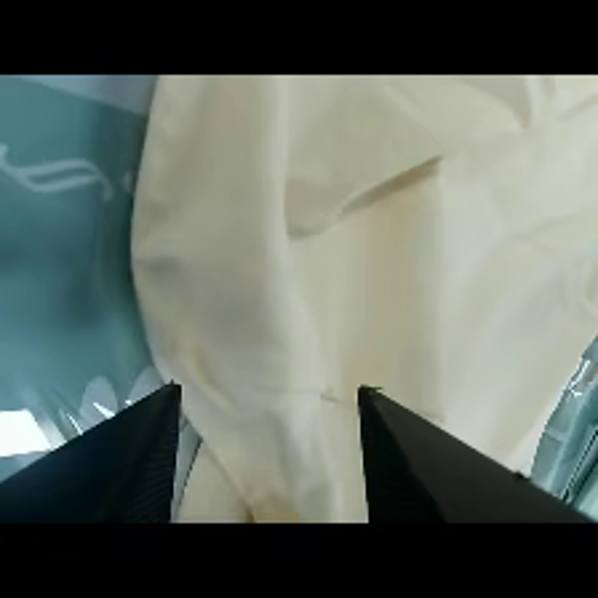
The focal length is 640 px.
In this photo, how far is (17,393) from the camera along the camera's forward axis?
0.177 meters

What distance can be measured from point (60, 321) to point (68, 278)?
0.50 inches

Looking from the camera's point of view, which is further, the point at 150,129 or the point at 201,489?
the point at 201,489

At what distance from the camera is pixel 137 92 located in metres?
0.168

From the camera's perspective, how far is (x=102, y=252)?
180 mm

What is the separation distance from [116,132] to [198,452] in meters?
0.129

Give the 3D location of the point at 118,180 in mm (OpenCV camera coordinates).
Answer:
(-43, -35, 174)

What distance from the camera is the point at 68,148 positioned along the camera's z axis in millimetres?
160

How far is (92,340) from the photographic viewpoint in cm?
18.9

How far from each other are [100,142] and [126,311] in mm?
52

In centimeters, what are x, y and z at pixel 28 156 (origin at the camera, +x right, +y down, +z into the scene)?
(-6.0, -3.7, 15.3)

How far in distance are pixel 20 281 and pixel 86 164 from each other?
3.5 centimetres

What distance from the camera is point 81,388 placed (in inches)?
7.59

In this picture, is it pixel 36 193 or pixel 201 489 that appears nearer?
pixel 36 193

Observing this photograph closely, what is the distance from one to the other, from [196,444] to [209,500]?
2.9 centimetres

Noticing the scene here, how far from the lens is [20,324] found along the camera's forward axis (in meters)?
0.170

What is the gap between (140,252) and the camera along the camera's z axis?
19.6cm

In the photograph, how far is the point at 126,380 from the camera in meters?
0.205

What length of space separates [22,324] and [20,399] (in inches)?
0.91

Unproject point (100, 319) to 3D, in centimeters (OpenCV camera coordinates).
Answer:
(-5.2, 0.3, 18.8)
